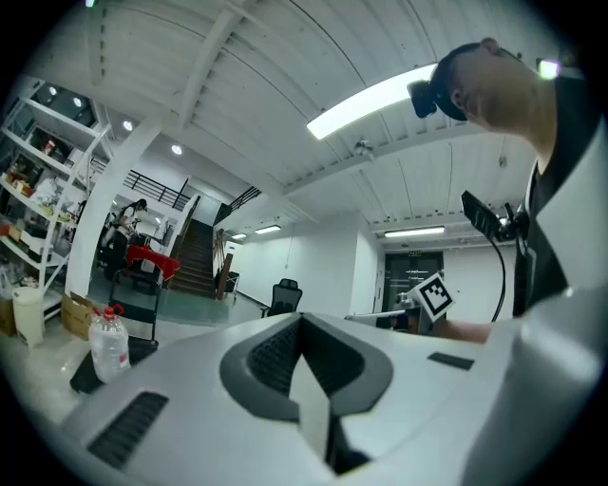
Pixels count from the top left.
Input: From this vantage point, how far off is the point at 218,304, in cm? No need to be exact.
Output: About 292 cm
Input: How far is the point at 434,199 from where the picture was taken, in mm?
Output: About 1987 mm
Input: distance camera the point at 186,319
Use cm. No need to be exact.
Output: About 156 cm
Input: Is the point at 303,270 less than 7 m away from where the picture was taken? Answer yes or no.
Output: Yes
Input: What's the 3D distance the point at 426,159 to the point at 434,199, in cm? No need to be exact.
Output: About 100 cm
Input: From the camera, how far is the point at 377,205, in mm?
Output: About 2646 mm
